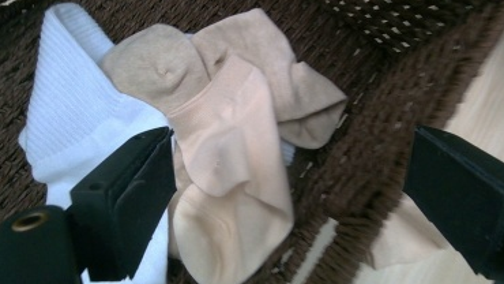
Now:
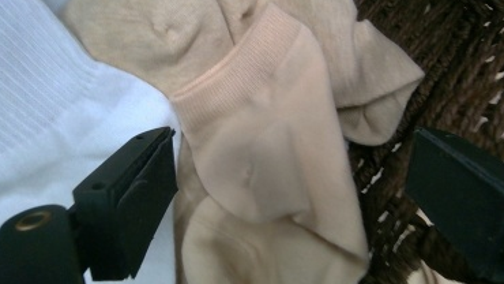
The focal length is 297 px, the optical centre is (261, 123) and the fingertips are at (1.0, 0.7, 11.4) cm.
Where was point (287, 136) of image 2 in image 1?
[242, 137]
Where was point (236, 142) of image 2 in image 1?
[210, 144]
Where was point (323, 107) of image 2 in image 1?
[266, 118]
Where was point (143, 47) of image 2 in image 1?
[150, 83]
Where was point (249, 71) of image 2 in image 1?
[219, 97]
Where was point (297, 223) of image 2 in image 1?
[248, 194]
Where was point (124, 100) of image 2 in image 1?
[137, 118]
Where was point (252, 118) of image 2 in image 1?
[220, 127]
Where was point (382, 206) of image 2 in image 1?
[310, 185]
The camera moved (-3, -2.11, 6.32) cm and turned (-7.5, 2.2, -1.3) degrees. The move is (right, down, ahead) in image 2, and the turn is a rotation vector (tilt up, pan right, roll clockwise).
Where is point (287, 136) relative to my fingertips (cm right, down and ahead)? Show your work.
In image 1: (242, 137)
Lens distortion: small
Corrected for the turn = (242, 137) rotated by (7.5, -2.2, 1.3) degrees = (231, 97)
Parallax in x = 231 - 287 = -56 px
Pixels from centre = 231 - 261 = -30 px
Depth = (focal length * move right - pixels from centre * move ahead) / parallax = (297 * (-3) - (-30) * 6.32) / (-56) = (-891 - (-189.6)) / (-56) = -701.4 / (-56) = 12.5 cm
Right of the camera = (x - centre x) * depth / focal length = (287 - 261) * 12.5 / 297 = 1.1 cm
Down from the camera = (y - centre y) * depth / focal length = (136 - 123) * 12.5 / 297 = 0.5 cm
Offset = (right, down, depth) - fingertips = (1.1, 0.5, 12.5) - (1.0, 0.7, 11.4) = (0.1, -0.2, 1.1) cm
Is that point where the fingertips would close? maybe
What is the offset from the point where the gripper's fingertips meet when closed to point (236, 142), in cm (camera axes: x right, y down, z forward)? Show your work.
In image 1: (210, 144)
Lens distortion: small
Corrected for the turn = (210, 144) rotated by (7.5, -2.2, 1.3) degrees = (198, 104)
Parallax in x = 198 - 236 = -38 px
Pixels from centre = 198 - 261 = -63 px
Depth = (focal length * move right - pixels from centre * move ahead) / parallax = (297 * (-3) - (-63) * 6.32) / (-38) = (-891 - (-398.16)) / (-38) = -492.84 / (-38) = 13.0 cm
Right of the camera = (x - centre x) * depth / focal length = (236 - 261) * 13.0 / 297 = -1.1 cm
Down from the camera = (y - centre y) * depth / focal length = (142 - 123) * 13.0 / 297 = 0.8 cm
Offset = (right, down, depth) - fingertips = (-1.1, 0.8, 13.0) - (1.0, 0.7, 11.4) = (-2.1, 0.1, 1.6) cm
Is that point where the fingertips would close? no
